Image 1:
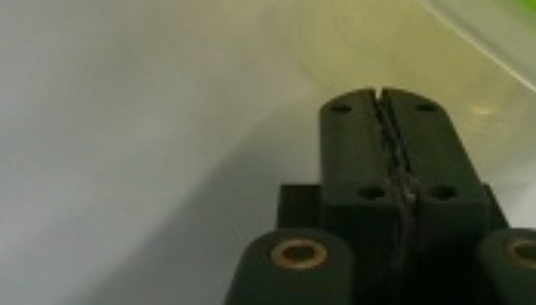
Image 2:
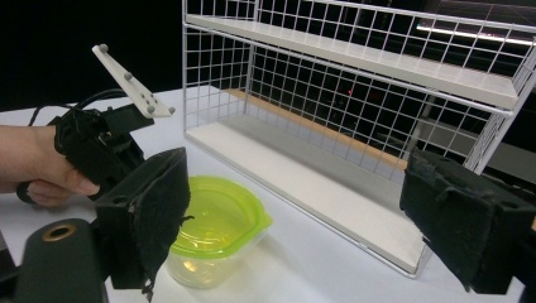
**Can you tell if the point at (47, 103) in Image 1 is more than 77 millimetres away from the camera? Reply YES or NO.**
YES.

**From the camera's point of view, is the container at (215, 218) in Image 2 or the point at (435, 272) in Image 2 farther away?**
Given the point at (435, 272) in Image 2 and the container at (215, 218) in Image 2, the farther one from the lens is the point at (435, 272) in Image 2.

